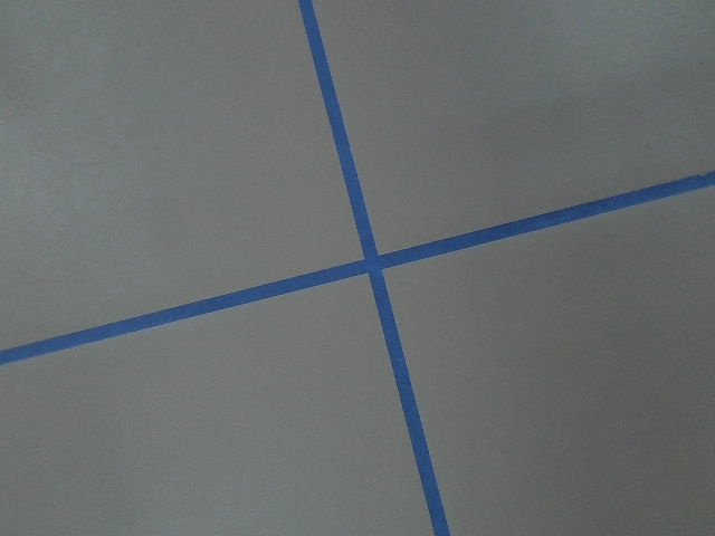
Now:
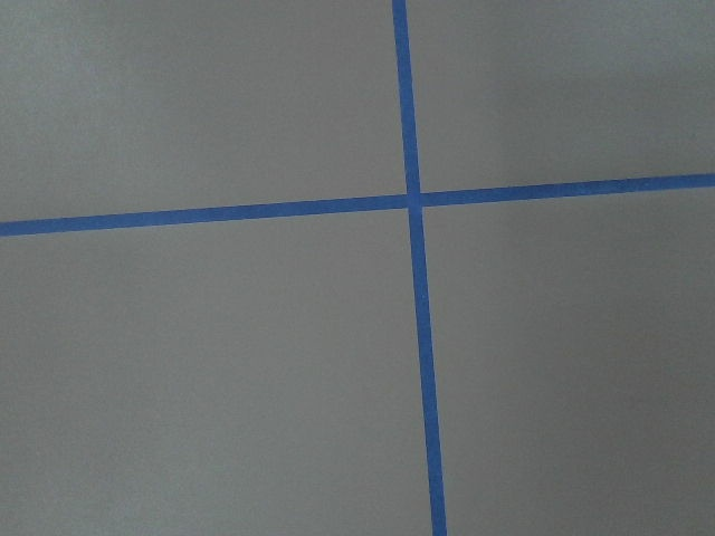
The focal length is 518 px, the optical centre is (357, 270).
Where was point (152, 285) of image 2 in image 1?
[129, 394]
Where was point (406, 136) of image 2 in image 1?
[354, 202]
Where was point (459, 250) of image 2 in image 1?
[428, 306]
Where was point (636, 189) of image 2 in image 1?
[599, 211]
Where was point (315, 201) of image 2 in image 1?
[275, 282]
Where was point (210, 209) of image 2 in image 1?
[174, 308]
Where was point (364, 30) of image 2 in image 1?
[295, 106]
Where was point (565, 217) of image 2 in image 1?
[531, 253]
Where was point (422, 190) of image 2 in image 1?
[379, 252]
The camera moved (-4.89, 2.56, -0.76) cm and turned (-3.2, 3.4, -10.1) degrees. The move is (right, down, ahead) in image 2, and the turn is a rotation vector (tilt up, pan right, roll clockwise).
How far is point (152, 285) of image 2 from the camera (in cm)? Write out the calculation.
Match in image 1: (129, 394)
Lens distortion: small
Corrected for the turn = (129, 394) rotated by (3.2, -3.4, 10.1) degrees = (78, 322)
Parallax in x = 78 - 152 = -74 px
Pixels from centre = 78 - 357 = -279 px
Depth = (focal length * move right - pixels from centre * move ahead) / parallax = (518 * (-4.89) - (-279) * (-0.76)) / (-74) = (-2533.02 - 212.04) / (-74) = -2745.06 / (-74) = 37.1 cm
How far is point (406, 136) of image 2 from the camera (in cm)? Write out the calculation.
Match in image 1: (354, 202)
Lens distortion: small
Corrected for the turn = (354, 202) rotated by (3.2, -3.4, 10.1) degrees = (338, 170)
Parallax in x = 338 - 406 = -68 px
Pixels from centre = 338 - 357 = -19 px
Depth = (focal length * move right - pixels from centre * move ahead) / parallax = (518 * (-4.89) - (-19) * (-0.76)) / (-68) = (-2533.02 - 14.44) / (-68) = -2547.46 / (-68) = 37.5 cm
